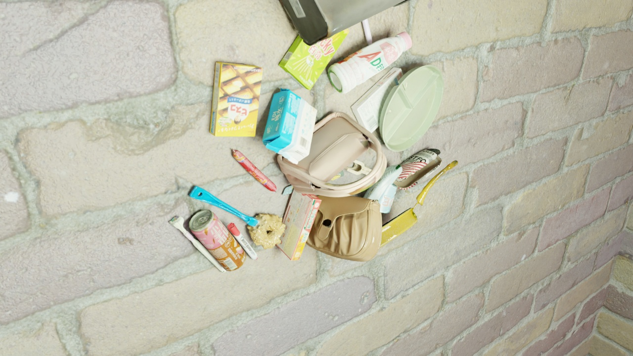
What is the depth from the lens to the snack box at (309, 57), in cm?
94.4
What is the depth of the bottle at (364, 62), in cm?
99.9
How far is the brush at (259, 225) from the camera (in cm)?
97.8
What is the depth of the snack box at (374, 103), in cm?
110.1
